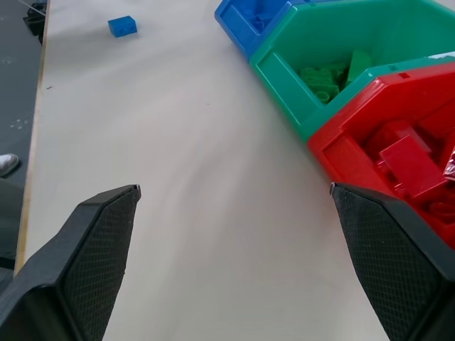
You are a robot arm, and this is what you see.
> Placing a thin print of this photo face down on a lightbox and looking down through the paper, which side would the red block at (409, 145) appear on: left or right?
Left
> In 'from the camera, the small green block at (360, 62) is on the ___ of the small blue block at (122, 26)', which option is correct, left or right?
Right
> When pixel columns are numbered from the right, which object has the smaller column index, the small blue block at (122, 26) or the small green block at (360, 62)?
The small green block
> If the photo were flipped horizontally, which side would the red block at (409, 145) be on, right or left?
Left
